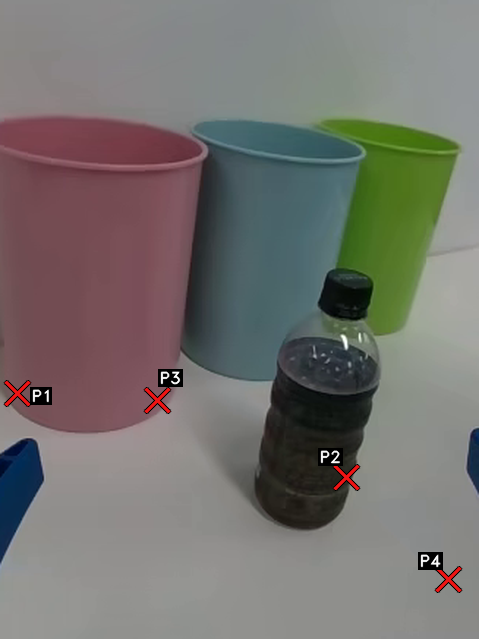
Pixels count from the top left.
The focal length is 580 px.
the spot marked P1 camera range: 0.472 m
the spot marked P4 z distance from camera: 0.372 m
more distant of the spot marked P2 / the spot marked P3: the spot marked P3
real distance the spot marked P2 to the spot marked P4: 0.089 m
